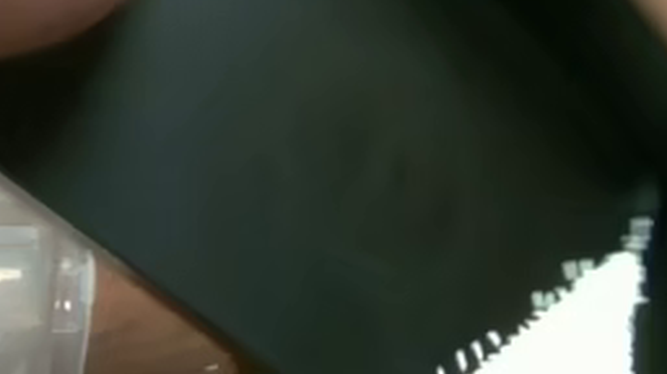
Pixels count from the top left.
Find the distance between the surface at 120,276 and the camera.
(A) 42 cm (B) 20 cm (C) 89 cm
A
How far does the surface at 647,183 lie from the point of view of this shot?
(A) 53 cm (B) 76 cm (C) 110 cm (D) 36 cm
D
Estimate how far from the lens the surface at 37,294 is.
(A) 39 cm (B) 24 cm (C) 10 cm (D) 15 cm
A
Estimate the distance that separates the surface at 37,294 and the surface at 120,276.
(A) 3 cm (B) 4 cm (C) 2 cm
B
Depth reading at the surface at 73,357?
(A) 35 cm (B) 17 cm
A
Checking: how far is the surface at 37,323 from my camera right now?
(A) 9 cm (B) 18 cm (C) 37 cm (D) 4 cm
C
